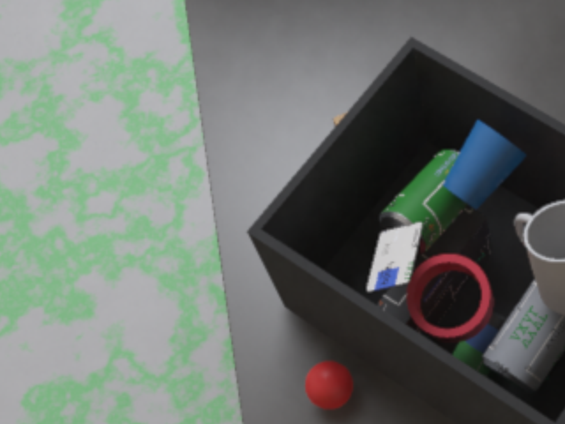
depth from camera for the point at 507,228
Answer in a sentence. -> In this image, the depth of the point at 507,228 is roughly 1.45 metres.
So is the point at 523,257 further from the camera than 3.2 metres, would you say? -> no
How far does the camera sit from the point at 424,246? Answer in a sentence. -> The point at 424,246 sits 1.30 metres from the camera.
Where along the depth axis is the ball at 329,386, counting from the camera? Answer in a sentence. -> The z-distance from the camera to the ball at 329,386 is 1.35 metres.
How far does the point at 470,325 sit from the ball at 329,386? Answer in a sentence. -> The ball at 329,386 and the point at 470,325 sit about 0.19 metres from each other.
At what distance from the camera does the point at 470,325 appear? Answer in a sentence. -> The depth of the point at 470,325 is 1.26 metres.
